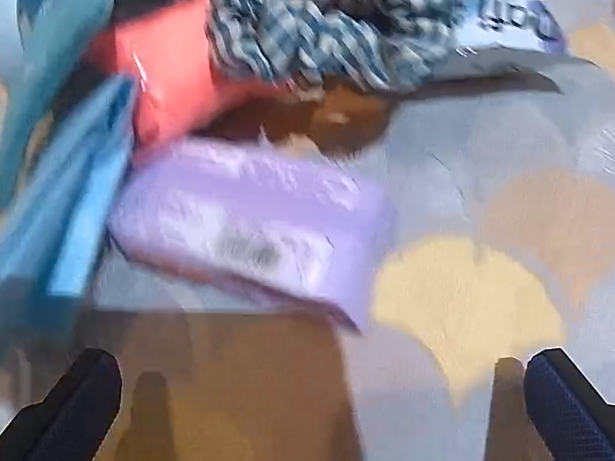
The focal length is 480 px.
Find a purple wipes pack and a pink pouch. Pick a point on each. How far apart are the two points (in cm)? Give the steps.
Purple wipes pack: pixel (266, 219), depth ≈ 13.0 cm
Pink pouch: pixel (161, 48), depth ≈ 13.8 cm
Difference in the image plane ≈ 6.3 cm
Depth difference = 13.8 - 13.0 = 0.8 cm
Total distance = √(difference in the image plane² + depth difference²) = √(6.3² + 0.8²) = 6.4 cm
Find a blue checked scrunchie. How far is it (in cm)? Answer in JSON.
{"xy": [301, 9], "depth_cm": 13.4}
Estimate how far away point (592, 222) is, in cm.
13.4
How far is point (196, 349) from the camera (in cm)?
12.5
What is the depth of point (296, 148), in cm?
16.3
